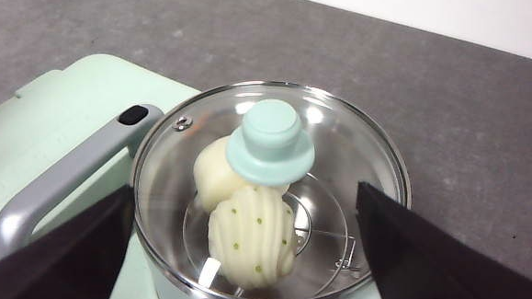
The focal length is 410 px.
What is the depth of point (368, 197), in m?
0.11
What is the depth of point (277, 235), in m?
0.23
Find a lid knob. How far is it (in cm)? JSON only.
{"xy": [269, 150], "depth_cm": 20.7}
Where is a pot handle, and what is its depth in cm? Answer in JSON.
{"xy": [16, 221], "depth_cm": 23.7}
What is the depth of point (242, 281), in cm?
22.5
